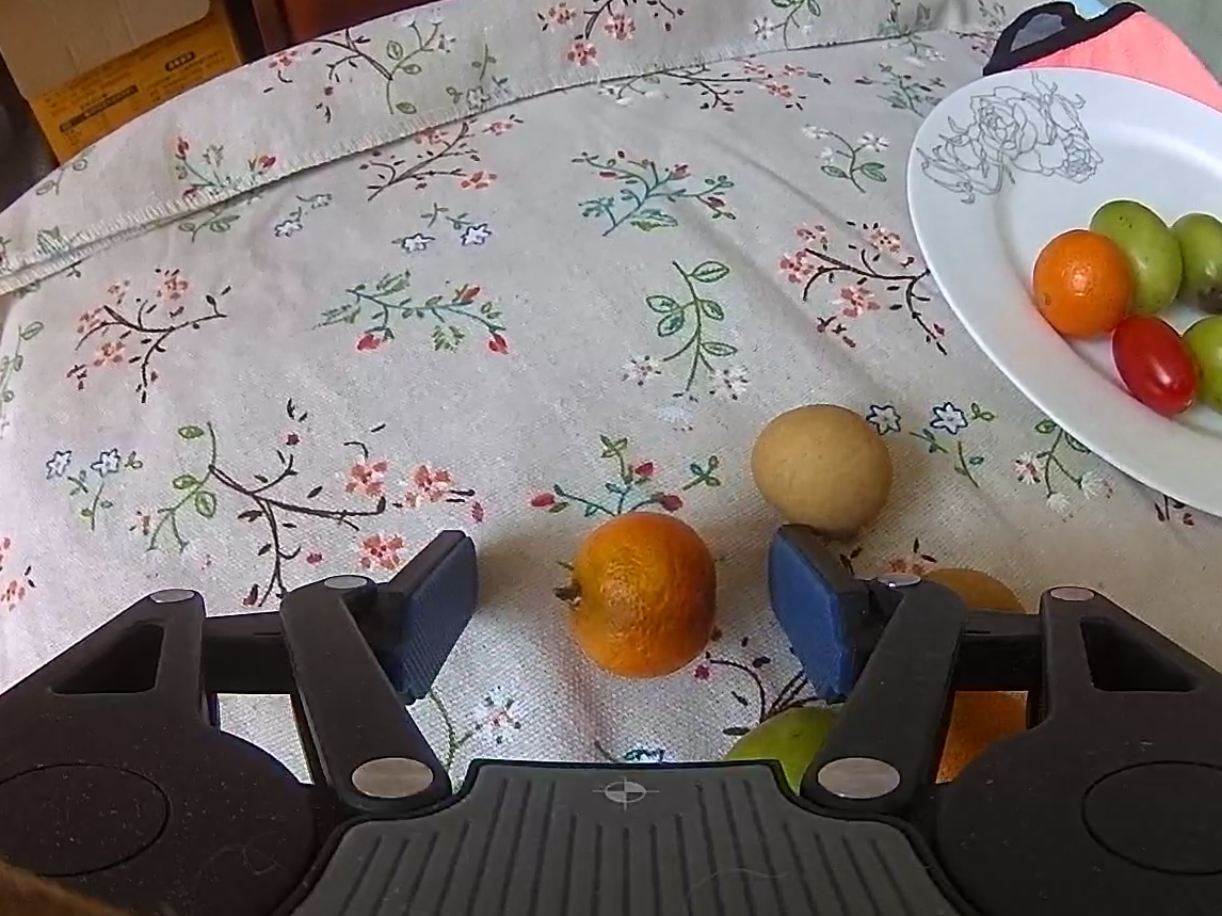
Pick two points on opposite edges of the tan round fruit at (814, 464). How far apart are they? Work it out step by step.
Actual span ≈ 3.0 cm
Endpoints: (754, 444), (891, 490)
Apparent span = √((891 - 754)² + (490 - 444)²) = 145 px
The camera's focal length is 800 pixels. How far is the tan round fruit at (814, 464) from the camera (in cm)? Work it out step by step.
Distance = focal length × actual span / apparent span = 800 × 3.0 / 145 = 16.6 cm
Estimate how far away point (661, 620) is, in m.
0.135
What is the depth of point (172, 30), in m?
0.344
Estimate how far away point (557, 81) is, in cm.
28.7
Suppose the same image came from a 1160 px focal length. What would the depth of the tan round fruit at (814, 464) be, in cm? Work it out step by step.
Distance = focal length × actual span / apparent span = 1160 × 3.0 / 145 = 24.0 cm
